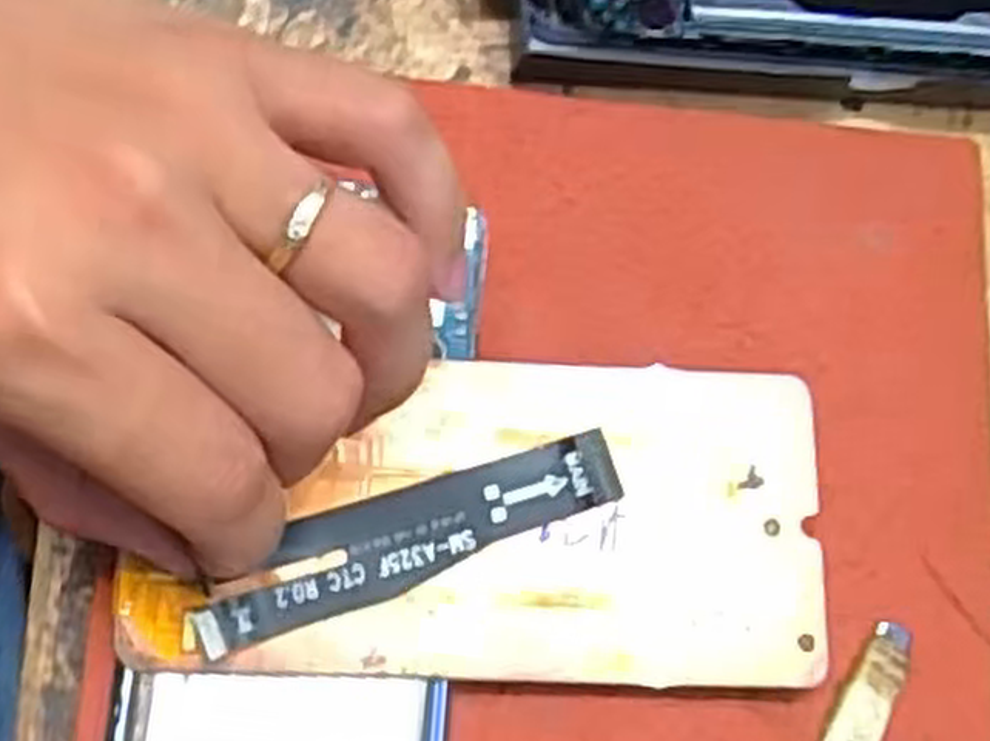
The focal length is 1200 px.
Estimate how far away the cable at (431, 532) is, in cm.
25.4
